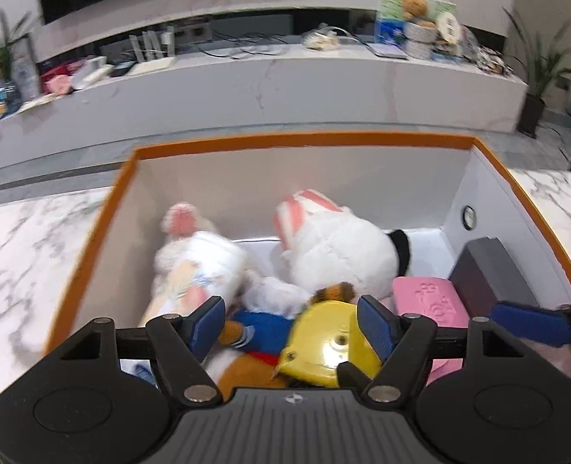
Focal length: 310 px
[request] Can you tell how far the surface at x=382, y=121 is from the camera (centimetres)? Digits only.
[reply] 131.9
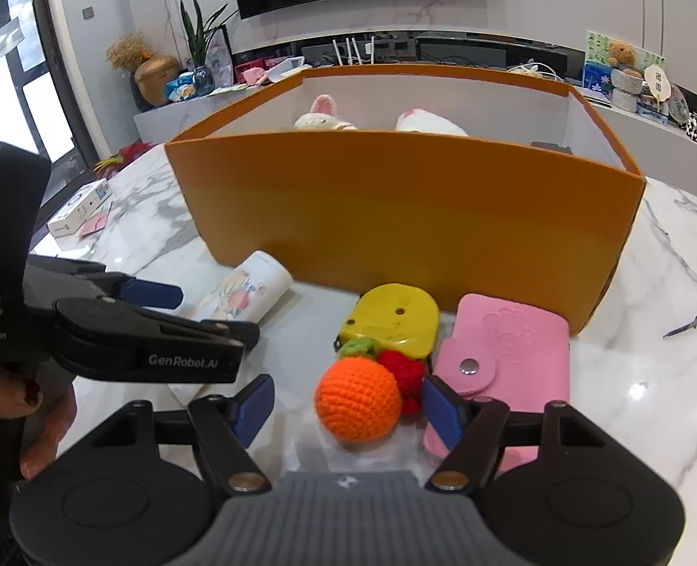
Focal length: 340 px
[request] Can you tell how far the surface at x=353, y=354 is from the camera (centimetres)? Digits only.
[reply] 16.7
